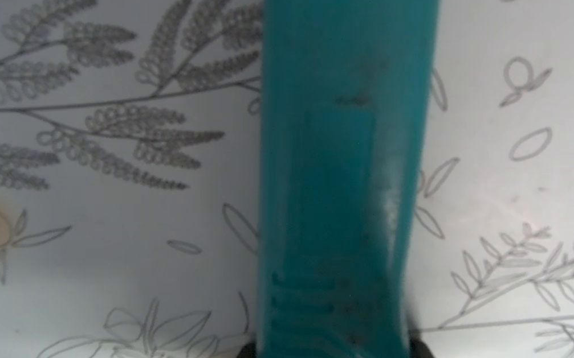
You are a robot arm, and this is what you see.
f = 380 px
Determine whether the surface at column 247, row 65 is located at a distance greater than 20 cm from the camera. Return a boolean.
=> False
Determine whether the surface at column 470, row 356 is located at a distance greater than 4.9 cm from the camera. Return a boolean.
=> True
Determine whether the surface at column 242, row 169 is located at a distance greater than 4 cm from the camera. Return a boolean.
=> True
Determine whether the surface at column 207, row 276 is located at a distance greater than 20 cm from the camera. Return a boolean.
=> False
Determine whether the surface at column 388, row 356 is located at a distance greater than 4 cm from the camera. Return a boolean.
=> True
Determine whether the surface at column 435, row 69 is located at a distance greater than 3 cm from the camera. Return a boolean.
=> True
